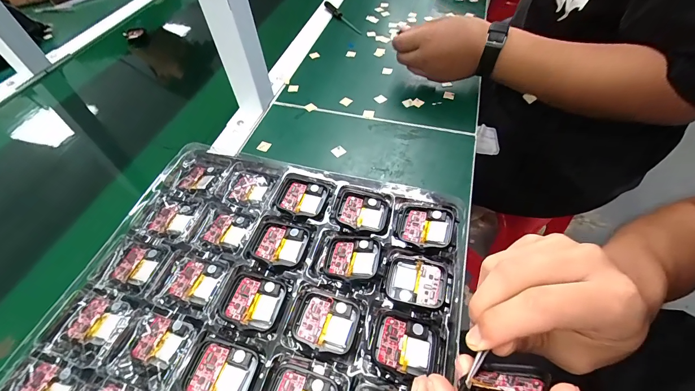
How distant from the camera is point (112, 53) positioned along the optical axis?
3.564 ft

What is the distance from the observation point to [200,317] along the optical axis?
0.24 m

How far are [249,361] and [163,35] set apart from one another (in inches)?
49.01

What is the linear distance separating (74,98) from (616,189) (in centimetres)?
103.8

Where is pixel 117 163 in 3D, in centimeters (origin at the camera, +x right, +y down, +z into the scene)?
(-53.6, -7.6, 75.5)

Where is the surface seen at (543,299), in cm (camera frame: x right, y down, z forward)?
(9.8, 5.2, 16.2)

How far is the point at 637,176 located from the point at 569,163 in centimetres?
11.0

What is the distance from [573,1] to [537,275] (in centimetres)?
46.6

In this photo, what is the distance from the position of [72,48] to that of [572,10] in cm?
84.9

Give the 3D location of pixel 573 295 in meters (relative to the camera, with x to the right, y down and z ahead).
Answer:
(0.112, 0.050, 0.162)

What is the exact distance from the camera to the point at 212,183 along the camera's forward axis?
0.32 meters

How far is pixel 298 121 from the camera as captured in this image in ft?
1.52

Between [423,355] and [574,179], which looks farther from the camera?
[574,179]

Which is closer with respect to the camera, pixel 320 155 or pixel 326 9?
pixel 320 155

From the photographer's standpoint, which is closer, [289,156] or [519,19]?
[289,156]

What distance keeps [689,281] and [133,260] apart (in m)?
0.50

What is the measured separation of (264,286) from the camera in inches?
9.54

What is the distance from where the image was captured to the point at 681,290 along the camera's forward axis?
0.30 m

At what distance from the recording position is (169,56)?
116.5 cm

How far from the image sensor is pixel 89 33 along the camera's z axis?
62.1cm

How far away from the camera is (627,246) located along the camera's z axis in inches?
10.97

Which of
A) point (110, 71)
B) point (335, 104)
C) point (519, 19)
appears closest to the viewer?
point (335, 104)

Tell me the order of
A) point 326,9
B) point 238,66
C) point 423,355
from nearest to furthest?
point 423,355, point 238,66, point 326,9
